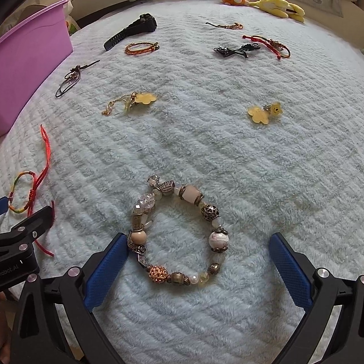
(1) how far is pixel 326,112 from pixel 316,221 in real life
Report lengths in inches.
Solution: 5 inches
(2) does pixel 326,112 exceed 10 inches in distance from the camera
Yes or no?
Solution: no
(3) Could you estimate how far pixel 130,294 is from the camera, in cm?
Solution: 9 centimeters
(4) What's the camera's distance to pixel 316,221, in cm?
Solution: 9 centimeters
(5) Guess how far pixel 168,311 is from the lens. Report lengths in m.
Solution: 0.08 meters
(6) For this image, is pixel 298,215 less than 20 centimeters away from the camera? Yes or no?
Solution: yes
